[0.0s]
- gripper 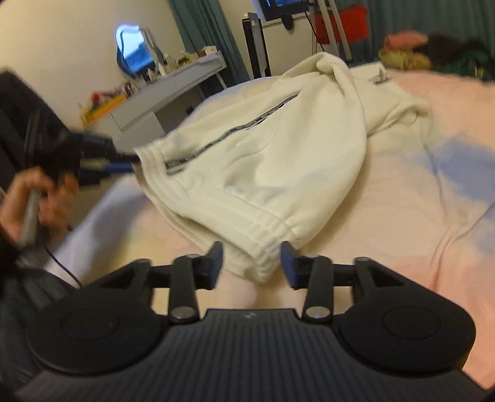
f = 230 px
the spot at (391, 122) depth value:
31.8 centimetres
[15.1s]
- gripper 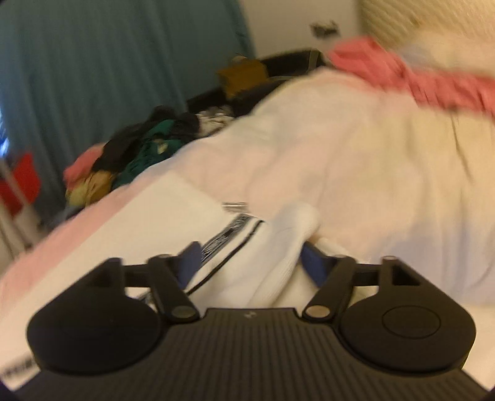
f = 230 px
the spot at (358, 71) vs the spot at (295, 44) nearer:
the spot at (358, 71)
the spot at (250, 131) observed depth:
35.0 centimetres
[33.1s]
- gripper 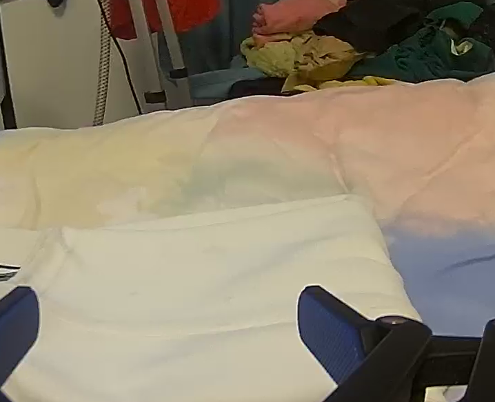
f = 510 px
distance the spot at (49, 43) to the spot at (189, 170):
148.0 centimetres
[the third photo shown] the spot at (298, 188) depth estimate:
49.7 centimetres
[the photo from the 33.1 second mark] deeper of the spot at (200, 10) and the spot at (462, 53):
the spot at (200, 10)
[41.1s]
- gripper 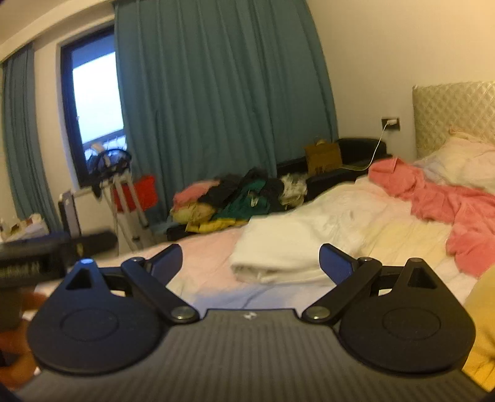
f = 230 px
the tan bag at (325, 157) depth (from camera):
153.8 centimetres
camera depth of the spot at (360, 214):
69.4 centimetres
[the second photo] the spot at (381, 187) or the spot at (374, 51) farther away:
the spot at (374, 51)
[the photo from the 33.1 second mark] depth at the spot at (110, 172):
58.9 centimetres
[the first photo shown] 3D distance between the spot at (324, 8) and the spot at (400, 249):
109.3 centimetres
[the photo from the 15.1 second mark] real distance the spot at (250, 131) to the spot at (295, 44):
126.3 centimetres
